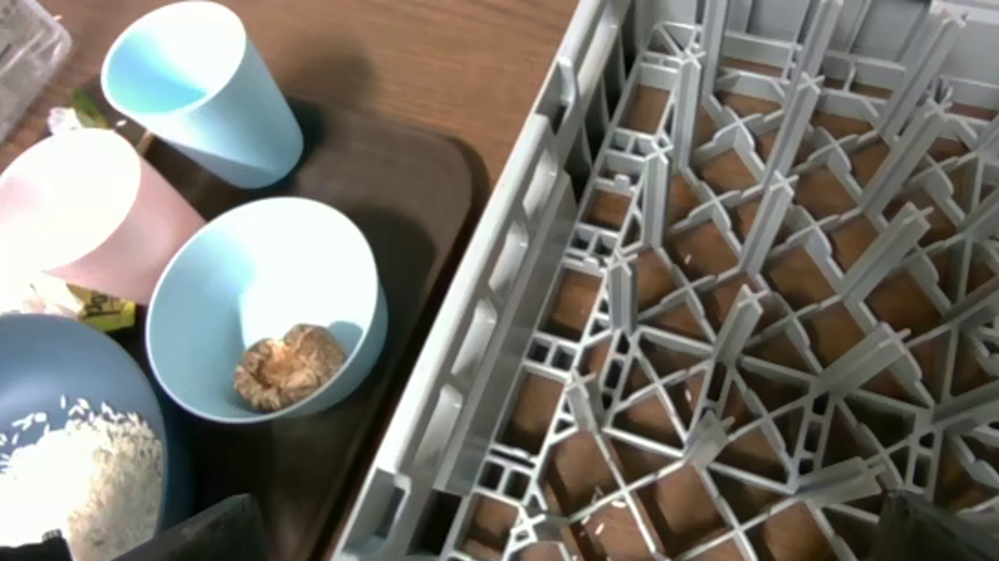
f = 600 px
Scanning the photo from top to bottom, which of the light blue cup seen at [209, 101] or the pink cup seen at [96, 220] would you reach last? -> The pink cup
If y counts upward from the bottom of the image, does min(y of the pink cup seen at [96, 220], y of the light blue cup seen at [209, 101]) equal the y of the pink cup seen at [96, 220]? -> Yes
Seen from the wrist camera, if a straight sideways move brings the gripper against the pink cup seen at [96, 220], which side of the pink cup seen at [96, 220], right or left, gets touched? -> Right
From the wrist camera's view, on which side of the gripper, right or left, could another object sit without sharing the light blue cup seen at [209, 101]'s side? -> Right
